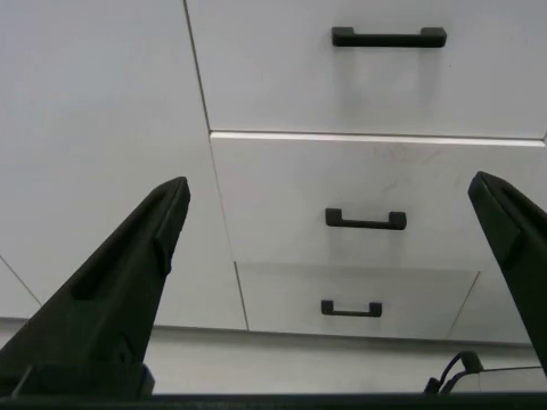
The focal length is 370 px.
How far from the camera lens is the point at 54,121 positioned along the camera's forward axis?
1.441ft

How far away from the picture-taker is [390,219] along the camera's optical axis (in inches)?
18.18

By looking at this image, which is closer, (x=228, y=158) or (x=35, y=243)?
(x=228, y=158)

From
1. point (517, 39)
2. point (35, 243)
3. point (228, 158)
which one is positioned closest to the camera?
point (517, 39)

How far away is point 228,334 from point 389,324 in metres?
0.32

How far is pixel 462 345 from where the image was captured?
691 mm

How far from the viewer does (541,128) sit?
378mm

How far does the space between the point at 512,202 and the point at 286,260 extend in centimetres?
44.6

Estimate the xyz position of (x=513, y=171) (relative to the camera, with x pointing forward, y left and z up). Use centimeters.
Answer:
(40.7, -27.7, 3.9)

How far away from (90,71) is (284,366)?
58.5 centimetres

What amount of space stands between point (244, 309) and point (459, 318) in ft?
1.20

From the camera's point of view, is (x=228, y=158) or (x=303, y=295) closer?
(x=228, y=158)

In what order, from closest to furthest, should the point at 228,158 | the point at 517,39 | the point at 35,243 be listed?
the point at 517,39, the point at 228,158, the point at 35,243

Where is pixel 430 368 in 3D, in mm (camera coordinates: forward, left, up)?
(686, -301, -314)

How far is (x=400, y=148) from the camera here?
40.4 centimetres

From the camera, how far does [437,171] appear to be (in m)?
0.42

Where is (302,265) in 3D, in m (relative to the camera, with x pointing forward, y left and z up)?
(0.548, -0.044, -0.090)

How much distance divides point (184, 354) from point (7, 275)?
13.02 inches

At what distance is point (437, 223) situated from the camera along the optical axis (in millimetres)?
470

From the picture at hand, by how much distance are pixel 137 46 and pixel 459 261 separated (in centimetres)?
48.2

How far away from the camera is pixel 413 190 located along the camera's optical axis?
43.9 cm

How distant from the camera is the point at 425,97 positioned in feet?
1.22
